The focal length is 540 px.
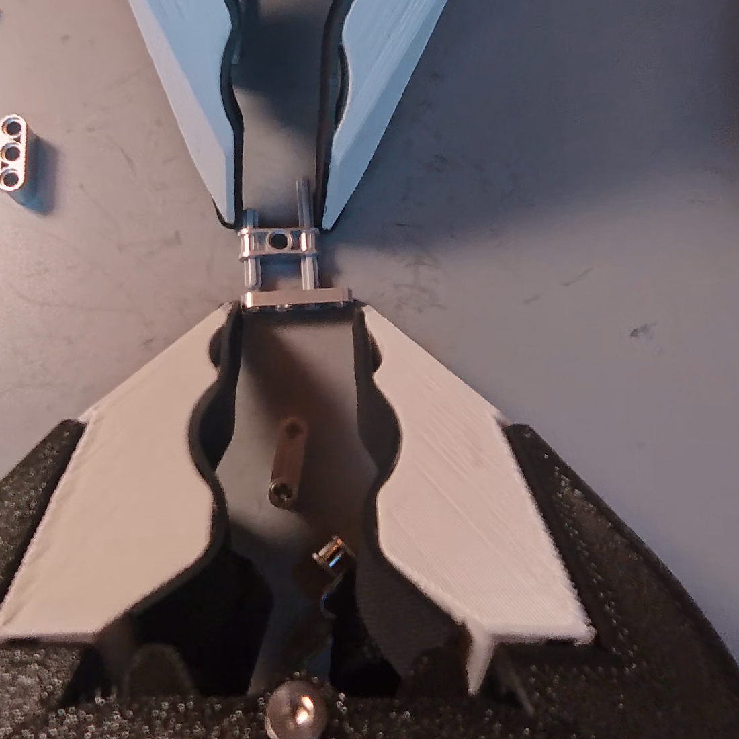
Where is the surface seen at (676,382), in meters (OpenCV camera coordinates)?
(0.087, 0.004, 0.168)

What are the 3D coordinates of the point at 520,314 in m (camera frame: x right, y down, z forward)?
(0.043, -0.016, 0.165)

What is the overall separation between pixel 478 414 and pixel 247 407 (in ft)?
0.235

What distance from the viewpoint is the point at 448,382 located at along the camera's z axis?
0.356ft

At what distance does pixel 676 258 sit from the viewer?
17.5cm

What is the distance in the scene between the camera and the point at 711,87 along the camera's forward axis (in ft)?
0.619

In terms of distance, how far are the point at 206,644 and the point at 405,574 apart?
0.297 feet

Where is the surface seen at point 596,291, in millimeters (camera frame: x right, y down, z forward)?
(66, -23, 170)

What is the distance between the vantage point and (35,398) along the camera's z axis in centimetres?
13.9

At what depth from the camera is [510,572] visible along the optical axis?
2.86 inches

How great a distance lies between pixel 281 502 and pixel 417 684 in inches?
3.29

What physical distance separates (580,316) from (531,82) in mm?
78

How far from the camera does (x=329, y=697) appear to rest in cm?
5.4

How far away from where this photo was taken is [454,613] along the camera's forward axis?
0.067 metres

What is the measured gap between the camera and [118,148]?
0.156 meters

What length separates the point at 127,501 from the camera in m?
0.076
